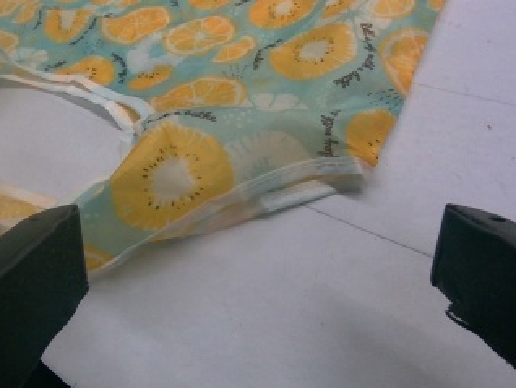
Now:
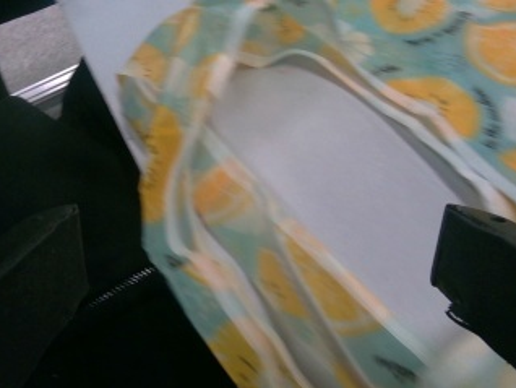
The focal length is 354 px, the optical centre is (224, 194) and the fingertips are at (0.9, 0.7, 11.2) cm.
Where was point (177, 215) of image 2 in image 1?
out of view
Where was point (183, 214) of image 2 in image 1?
out of view
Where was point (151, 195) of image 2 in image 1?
out of view
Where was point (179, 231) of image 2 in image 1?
out of view
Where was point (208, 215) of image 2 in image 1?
out of view
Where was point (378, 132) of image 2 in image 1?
[54, 104]
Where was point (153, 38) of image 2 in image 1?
out of view
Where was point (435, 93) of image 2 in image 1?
[89, 66]
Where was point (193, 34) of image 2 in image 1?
out of view
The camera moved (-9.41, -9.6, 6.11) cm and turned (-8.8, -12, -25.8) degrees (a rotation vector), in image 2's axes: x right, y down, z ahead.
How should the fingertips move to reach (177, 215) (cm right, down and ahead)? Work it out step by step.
Same point in image 1: out of view, so can't triangulate
Depth ≈ 14.3 cm
Right of the camera = (x - centre x) × depth / focal length = (177 - 224) × 14.3 / 354 = -1.9 cm
Down from the camera = (y - centre y) × depth / focal length = (215 - 194) × 14.3 / 354 = 0.8 cm
Offset = (right, down, depth) - fingertips = (-1.9, 0.8, 14.3) - (0.9, 0.7, 11.2) = (-2.8, 0.1, 3.1) cm
Is that point where the fingertips would close? no
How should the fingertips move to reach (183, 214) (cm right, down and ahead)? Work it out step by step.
Same point in image 1: out of view, so can't triangulate
Depth ≈ 14.8 cm
Right of the camera = (x - centre x) × depth / focal length = (183 - 224) × 14.8 / 354 = -1.7 cm
Down from the camera = (y - centre y) × depth / focal length = (214 - 194) × 14.8 / 354 = 0.8 cm
Offset = (right, down, depth) - fingertips = (-1.7, 0.8, 14.8) - (0.9, 0.7, 11.2) = (-2.6, 0.1, 3.6) cm
Is that point where the fingertips would close? no
